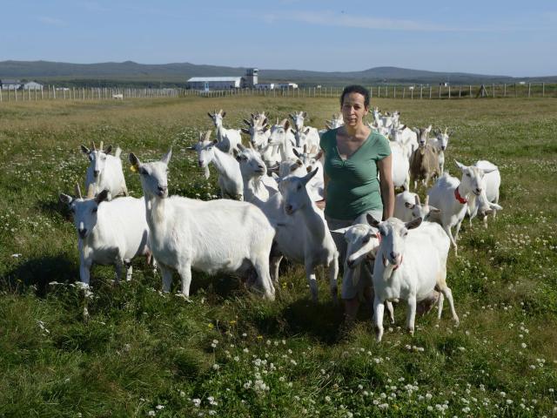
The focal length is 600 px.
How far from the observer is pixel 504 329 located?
22.1 feet

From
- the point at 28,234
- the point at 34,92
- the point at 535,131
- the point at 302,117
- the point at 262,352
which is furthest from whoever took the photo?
the point at 34,92

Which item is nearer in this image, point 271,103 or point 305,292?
point 305,292

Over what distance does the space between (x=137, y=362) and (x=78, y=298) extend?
68.7 inches

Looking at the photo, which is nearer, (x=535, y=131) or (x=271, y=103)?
(x=535, y=131)

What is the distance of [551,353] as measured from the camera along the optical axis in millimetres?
6238

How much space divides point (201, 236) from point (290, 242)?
1226mm

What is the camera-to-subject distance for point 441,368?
226 inches

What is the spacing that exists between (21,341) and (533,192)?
489 inches

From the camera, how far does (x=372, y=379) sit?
5.48m

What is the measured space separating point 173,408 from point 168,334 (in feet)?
4.17

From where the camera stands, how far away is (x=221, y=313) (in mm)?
6871

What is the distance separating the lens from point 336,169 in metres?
6.12

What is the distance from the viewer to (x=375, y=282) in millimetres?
6195

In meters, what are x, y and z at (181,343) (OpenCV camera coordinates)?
(-0.99, 1.37, 6.07)

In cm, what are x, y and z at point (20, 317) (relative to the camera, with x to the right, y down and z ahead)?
(-263, 110, 608)

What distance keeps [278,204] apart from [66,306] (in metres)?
3.36

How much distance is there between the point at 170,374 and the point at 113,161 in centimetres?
763

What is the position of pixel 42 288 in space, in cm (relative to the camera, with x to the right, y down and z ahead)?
(-305, 103, 771)

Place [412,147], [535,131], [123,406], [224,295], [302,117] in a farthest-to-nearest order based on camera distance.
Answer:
[535,131] → [302,117] → [412,147] → [224,295] → [123,406]

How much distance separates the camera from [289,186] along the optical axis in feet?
23.3

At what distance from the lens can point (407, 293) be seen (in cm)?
632

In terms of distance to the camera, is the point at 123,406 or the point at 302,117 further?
the point at 302,117
